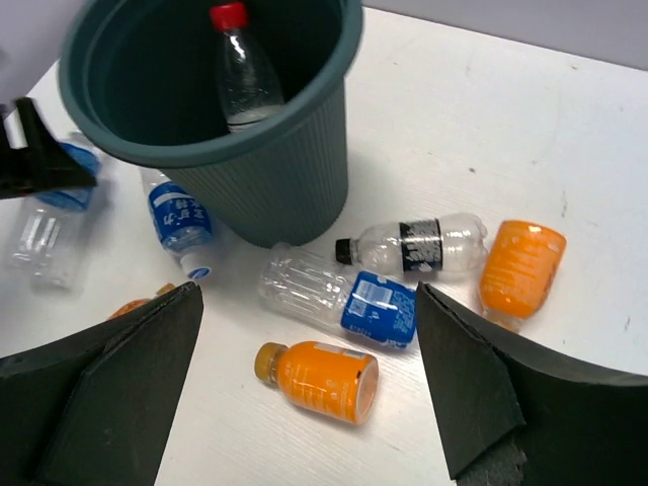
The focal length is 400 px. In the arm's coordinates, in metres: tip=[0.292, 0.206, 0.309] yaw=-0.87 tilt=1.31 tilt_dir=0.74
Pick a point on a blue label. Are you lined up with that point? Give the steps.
Blue label: pixel (379, 311)
Going straight down, the gripper lands at: (357, 370)
Gap right in the image ≈ 0.022 m
Gap up in the image ≈ 0.055 m
Image right, in the arm's axes = (cos(yaw), sin(yaw)) = (cos(-0.87), sin(-0.87)) = (0.645, -0.764)
Image up, in the arm's axes = (-sin(yaw), cos(yaw)) = (0.764, 0.645)
Move = gap right × image right + gap up × image up = 0.022 × (0.645, -0.764) + 0.055 × (0.764, 0.645) = (0.056, 0.019) m
Goal = tip + move = (0.292, 0.206) + (0.056, 0.019) = (0.348, 0.225) m
Distance to move = √(0.056² + 0.019²) = 0.059 m
Lined up (within 0.02 m)? 0.059 ≥ 0.02, so no
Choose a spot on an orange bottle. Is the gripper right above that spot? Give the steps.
Orange bottle: pixel (329, 380)
Going straight down, the gripper lands at: (357, 370)
Gap right in the image ≈ -0.025 m
Gap up in the image ≈ -0.008 m
Image right, in the arm's axes = (cos(yaw), sin(yaw)) = (cos(-0.87), sin(-0.87)) = (0.645, -0.764)
Image up, in the arm's axes = (-sin(yaw), cos(yaw)) = (0.764, 0.645)
Move = gap right × image right + gap up × image up = -0.025 × (0.645, -0.764) + (-0.008) × (0.764, 0.645) = (-0.022, 0.014) m
Goal = tip + move = (0.292, 0.206) + (-0.022, 0.014) = (0.270, 0.220) m
Distance to move = √((-0.022)² + 0.014²) = 0.026 m
Lined up (within 0.02 m)? 0.026 ≥ 0.02, so no
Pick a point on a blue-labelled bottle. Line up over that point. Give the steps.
Blue-labelled bottle: pixel (318, 291)
Going straight down, the gripper lands at: (357, 370)
Gap right in the image ≈ -0.038 m
Gap up in the image ≈ 0.079 m
Image right, in the arm's axes = (cos(yaw), sin(yaw)) = (cos(-0.87), sin(-0.87)) = (0.645, -0.764)
Image up, in the arm's axes = (-sin(yaw), cos(yaw)) = (0.764, 0.645)
Move = gap right × image right + gap up × image up = -0.038 × (0.645, -0.764) + 0.079 × (0.764, 0.645) = (0.036, 0.080) m
Goal = tip + move = (0.292, 0.206) + (0.036, 0.080) = (0.328, 0.286) m
Distance to move = √(0.036² + 0.080²) = 0.088 m
Lined up to begin with (within 0.02 m)? 0.088 ≥ 0.02, so no
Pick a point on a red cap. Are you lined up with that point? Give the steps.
Red cap: pixel (230, 15)
Going straight down, the gripper lands at: (357, 370)
Gap right in the image ≈ -0.094 m
Gap up in the image ≈ 0.292 m
Image right, in the arm's axes = (cos(yaw), sin(yaw)) = (cos(-0.87), sin(-0.87)) = (0.645, -0.764)
Image up, in the arm's axes = (-sin(yaw), cos(yaw)) = (0.764, 0.645)
Move = gap right × image right + gap up × image up = -0.094 × (0.645, -0.764) + 0.292 × (0.764, 0.645) = (0.162, 0.260) m
Goal = tip + move = (0.292, 0.206) + (0.162, 0.260) = (0.454, 0.466) m
Distance to move = √(0.162² + 0.260²) = 0.306 m
Lined up (within 0.02 m)? 0.306 ≥ 0.02, so no
